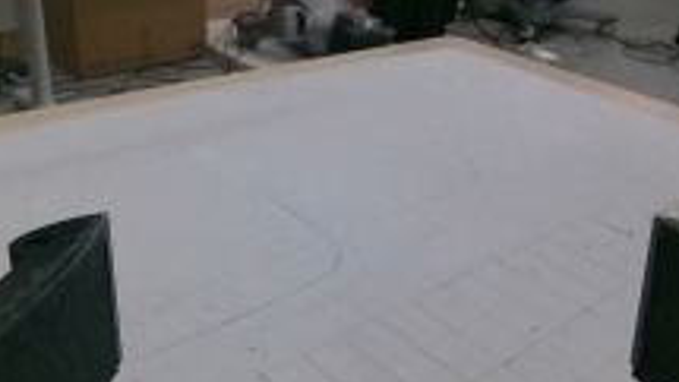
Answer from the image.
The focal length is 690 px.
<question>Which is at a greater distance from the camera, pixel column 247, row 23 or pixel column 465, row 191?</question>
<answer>pixel column 247, row 23</answer>
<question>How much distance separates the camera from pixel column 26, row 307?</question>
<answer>around 7.0 centimetres</answer>
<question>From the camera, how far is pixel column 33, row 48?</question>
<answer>around 184.4 centimetres</answer>
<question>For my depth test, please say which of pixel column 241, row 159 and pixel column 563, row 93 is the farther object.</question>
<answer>pixel column 563, row 93</answer>
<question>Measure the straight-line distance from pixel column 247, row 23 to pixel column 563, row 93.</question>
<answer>around 223.8 centimetres</answer>
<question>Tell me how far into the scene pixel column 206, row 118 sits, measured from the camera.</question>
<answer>around 45.0 centimetres</answer>
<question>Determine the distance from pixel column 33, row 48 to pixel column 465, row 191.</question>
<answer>around 175.7 centimetres</answer>
